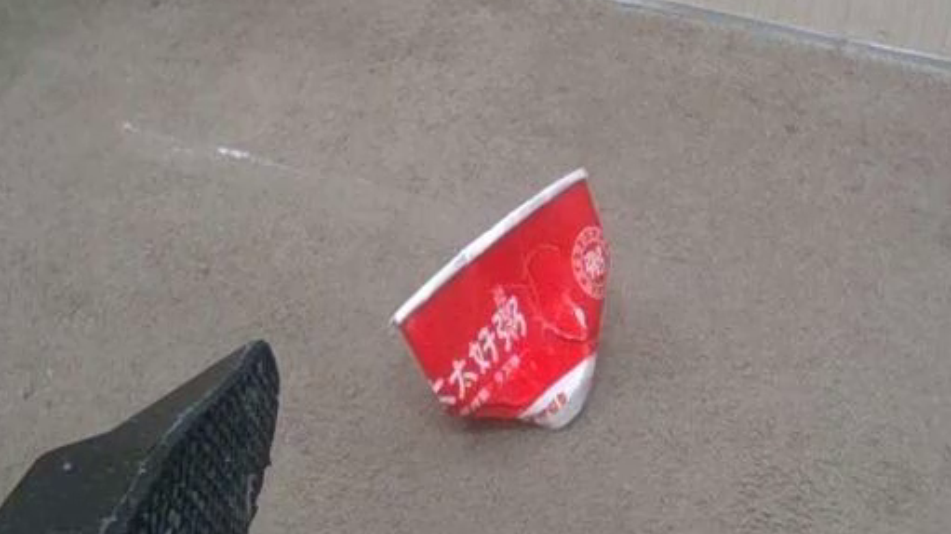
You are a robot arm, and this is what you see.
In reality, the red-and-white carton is 0.135 m wide.
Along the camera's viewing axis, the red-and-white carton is 0.575 m out.
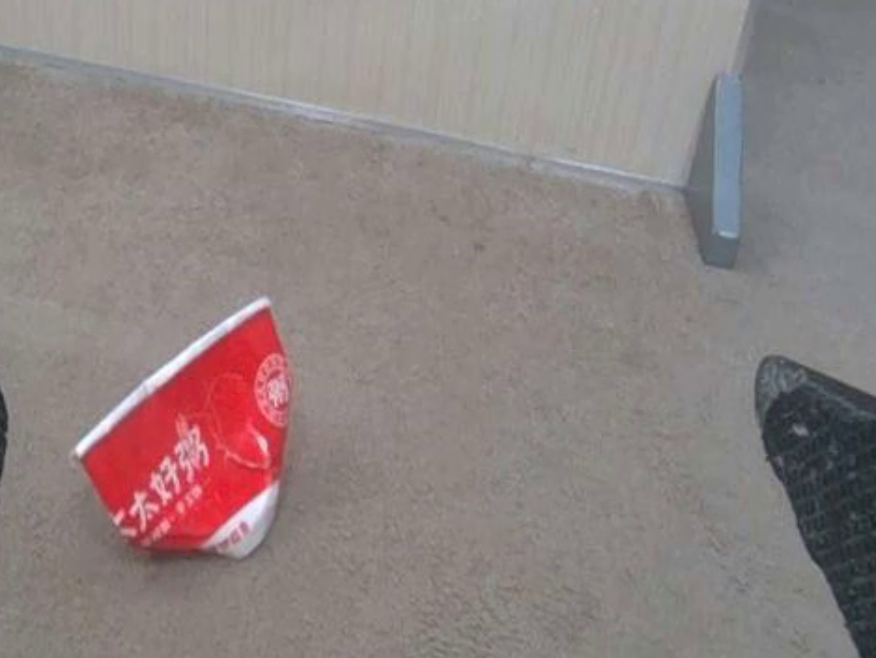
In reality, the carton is 0.133 m wide.
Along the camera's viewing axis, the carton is 0.582 m out.
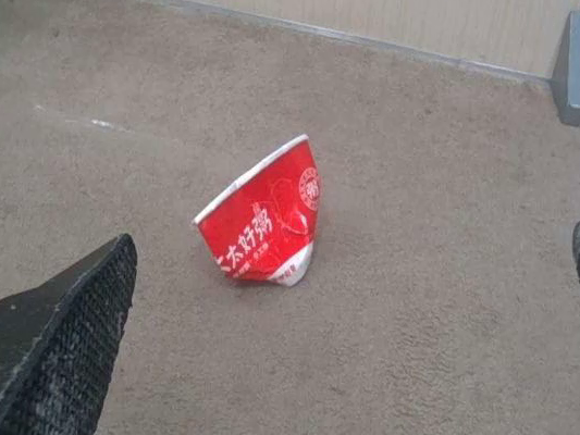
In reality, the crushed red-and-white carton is 0.134 m wide.
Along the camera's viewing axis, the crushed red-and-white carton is 0.576 m out.
